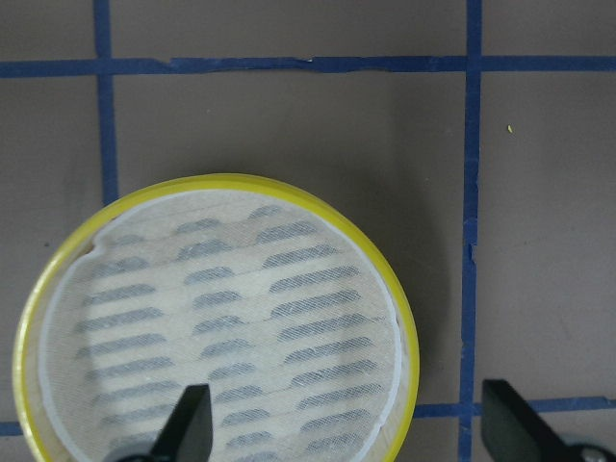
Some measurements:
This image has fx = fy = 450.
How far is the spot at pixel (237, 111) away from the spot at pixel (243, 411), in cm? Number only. 19.1
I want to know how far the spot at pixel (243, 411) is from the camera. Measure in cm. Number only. 28.4
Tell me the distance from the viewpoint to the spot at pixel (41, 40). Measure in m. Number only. 0.274
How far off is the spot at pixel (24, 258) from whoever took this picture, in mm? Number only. 291
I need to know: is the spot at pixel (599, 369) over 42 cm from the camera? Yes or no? no
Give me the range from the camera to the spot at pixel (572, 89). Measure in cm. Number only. 29.2
